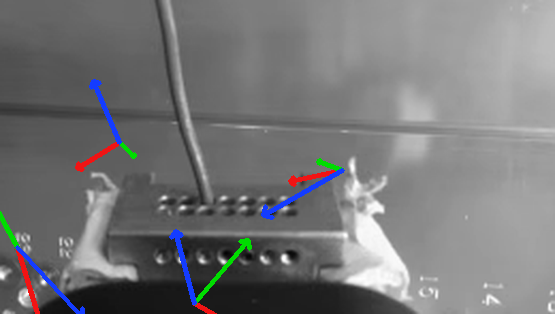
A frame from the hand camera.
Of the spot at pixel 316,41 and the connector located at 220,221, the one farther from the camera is the spot at pixel 316,41.
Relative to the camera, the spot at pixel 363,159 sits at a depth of 8.5 inches.
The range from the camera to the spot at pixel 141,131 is 9.1 inches.
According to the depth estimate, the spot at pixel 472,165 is 8.2 inches from the camera.
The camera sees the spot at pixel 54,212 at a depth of 9.8 inches.
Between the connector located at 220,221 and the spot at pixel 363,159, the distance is 4.2 inches.
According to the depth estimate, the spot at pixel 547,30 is 7.7 inches from the camera.
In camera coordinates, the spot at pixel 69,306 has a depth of 3.2 inches.
